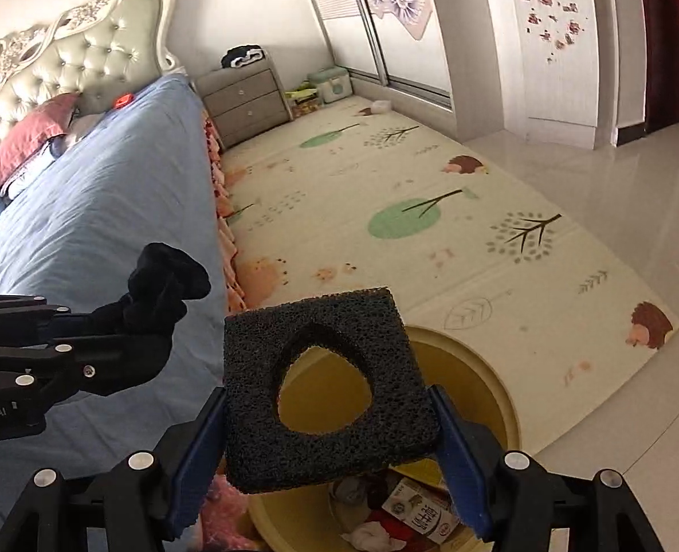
Operator: Is the small carton at column 422, row 511 set back farther from the camera than the blue-covered bed at column 98, row 215? Write 1 for yes and 0 for no.
Robot: 1
Operator: Out of the yellow bin at column 493, row 393 and the grey nightstand at column 244, row 95, which is closer in?
Robot: The yellow bin.
Operator: At what distance from the camera does point column 233, row 253 appear?
Robot: 902 millimetres.
Operator: If I'm looking through this camera, how far away is point column 228, row 62?
Robot: 1612 millimetres.
Operator: i need the depth for point column 454, row 261
Robot: 804 millimetres.
